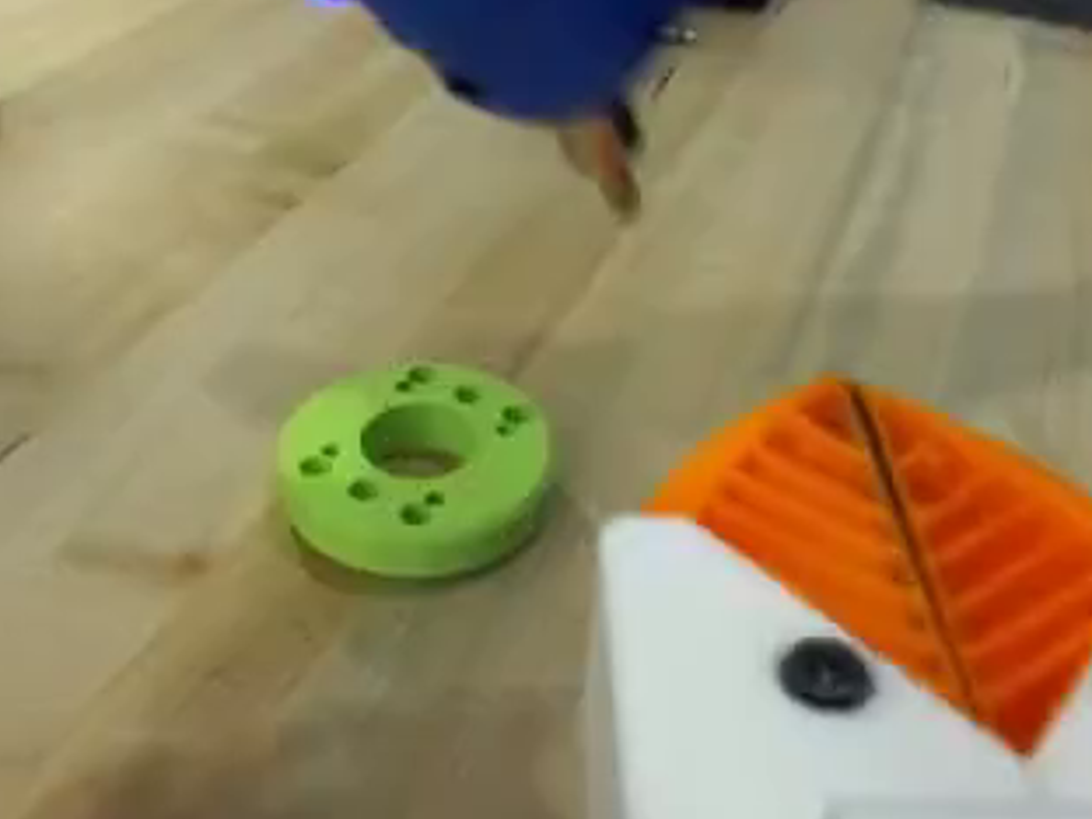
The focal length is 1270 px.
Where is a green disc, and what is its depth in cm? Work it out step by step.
Location: (411, 446)
Endpoints: (281, 470), (551, 470)
Apparent size = 551 − 281 = 270 px
True size ≈ 8.3 cm
Distance = focal length × true size / apparent size = 1270 × 8.3 / 270 = 39.0 cm
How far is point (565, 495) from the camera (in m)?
0.42
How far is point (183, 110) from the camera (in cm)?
63.5
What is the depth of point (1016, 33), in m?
0.78
